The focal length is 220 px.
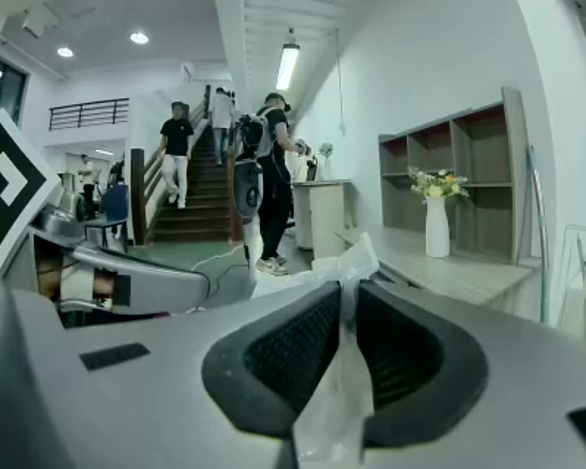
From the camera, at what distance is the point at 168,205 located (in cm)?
369.9

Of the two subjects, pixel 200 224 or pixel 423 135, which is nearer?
pixel 423 135

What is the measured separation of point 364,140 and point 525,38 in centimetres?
138.9

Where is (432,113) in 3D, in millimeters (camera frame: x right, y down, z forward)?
(699, -594, 857)

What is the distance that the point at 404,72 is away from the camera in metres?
0.981

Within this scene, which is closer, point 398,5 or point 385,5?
point 398,5

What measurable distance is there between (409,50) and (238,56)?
2458 mm

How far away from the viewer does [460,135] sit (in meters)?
0.653

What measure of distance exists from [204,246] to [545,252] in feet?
10.301

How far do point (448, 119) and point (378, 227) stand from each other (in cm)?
83.5

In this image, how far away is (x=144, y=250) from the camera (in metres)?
2.762

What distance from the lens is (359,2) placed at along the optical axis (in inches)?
49.63

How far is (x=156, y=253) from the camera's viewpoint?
2.657m

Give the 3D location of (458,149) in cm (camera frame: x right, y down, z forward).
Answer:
(64.8, -31.2, 66.4)

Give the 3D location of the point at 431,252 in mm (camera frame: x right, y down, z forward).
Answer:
(515, 90, 750)

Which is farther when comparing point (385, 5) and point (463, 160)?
point (385, 5)

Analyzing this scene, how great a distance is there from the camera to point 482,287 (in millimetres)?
469

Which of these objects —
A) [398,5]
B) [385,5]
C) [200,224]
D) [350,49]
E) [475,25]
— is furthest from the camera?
[200,224]

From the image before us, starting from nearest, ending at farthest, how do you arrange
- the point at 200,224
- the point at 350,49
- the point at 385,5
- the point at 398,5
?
the point at 398,5 < the point at 385,5 < the point at 350,49 < the point at 200,224

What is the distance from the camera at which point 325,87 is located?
97.30 inches

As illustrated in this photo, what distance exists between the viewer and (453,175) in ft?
2.239

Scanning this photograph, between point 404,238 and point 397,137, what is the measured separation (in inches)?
22.44

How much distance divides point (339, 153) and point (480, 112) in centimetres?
181.9
